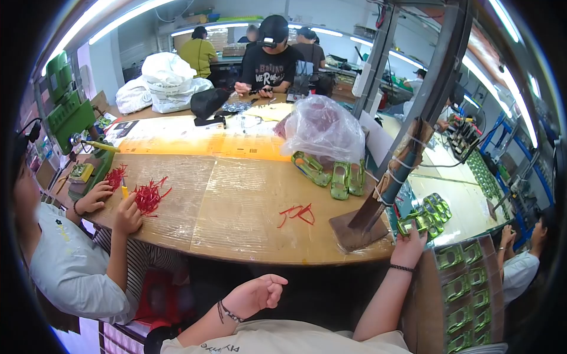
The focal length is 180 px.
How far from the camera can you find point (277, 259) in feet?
1.232

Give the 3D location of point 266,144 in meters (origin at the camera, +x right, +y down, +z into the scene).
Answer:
(-0.059, -0.112, 0.626)

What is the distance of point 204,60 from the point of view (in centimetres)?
161.0

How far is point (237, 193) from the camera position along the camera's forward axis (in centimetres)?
47.9

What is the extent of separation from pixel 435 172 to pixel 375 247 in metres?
0.596

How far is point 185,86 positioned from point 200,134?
0.939ft

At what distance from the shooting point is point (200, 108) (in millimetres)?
687

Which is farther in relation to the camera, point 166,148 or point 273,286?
point 166,148

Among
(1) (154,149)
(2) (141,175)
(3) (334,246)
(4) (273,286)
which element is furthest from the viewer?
(1) (154,149)

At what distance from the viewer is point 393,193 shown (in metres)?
0.271

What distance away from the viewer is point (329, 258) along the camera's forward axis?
37.8cm

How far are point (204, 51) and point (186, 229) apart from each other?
2.022 m

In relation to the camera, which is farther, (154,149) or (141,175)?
(154,149)

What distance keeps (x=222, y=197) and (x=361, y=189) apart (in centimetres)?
41.0

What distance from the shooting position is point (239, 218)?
16.96 inches

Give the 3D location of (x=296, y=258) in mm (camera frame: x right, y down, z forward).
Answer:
(28, 182, 377)

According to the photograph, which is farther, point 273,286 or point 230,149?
point 230,149

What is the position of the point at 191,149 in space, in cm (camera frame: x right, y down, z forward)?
(-32.4, -9.9, 58.2)

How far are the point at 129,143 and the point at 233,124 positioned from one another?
501mm

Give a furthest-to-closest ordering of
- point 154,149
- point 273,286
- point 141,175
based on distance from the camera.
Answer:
point 154,149 → point 141,175 → point 273,286

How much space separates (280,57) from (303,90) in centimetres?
47.8

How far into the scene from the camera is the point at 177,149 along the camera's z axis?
573 mm

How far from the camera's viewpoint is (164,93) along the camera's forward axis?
643mm
